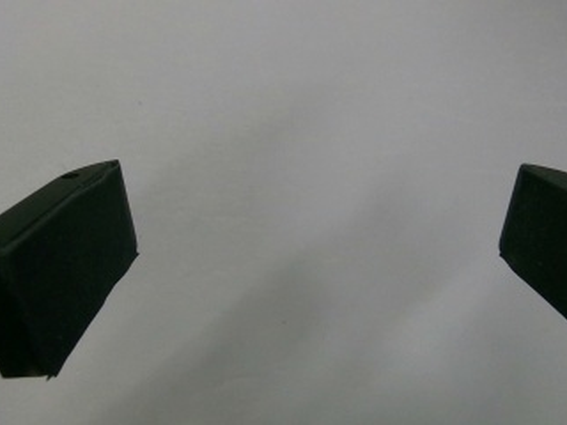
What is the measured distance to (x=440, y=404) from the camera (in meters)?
0.131

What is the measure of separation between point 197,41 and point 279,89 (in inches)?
2.26

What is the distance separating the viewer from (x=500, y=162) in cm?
17.0

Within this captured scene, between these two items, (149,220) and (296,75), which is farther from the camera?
(296,75)

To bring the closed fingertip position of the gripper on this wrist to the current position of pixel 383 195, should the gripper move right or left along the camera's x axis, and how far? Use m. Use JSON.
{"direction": "right", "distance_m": 0.035}

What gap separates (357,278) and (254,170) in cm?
6.6

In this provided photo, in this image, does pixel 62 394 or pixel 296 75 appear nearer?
pixel 62 394

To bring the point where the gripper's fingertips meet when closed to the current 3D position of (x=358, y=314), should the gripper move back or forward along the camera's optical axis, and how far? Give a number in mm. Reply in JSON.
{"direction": "forward", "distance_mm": 38}

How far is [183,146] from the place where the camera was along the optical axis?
0.599ft

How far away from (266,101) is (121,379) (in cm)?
13.6

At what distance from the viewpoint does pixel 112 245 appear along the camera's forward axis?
85 mm

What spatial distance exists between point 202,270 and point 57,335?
0.291 ft

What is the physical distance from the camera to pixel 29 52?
21.4 centimetres

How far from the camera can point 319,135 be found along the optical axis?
181 mm

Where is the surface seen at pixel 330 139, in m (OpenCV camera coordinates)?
(0.022, -0.034, 0.180)

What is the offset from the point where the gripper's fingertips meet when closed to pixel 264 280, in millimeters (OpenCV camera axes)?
(-16, 32, 45)

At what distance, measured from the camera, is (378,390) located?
0.134 m

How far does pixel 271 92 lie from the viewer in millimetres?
194

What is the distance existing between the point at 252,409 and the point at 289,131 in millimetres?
119

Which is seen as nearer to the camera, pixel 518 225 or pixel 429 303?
pixel 518 225

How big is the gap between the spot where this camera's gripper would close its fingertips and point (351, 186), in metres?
0.065

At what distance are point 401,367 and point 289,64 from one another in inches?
6.03

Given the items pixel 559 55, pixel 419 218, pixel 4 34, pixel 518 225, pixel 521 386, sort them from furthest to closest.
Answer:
pixel 4 34
pixel 559 55
pixel 419 218
pixel 521 386
pixel 518 225

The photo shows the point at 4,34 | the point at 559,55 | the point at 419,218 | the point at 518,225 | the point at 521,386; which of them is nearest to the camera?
the point at 518,225

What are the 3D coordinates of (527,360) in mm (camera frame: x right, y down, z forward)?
(88, 54, 135)

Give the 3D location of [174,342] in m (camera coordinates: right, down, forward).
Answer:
(-0.041, 0.049, 0.145)

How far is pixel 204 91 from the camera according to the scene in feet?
0.644
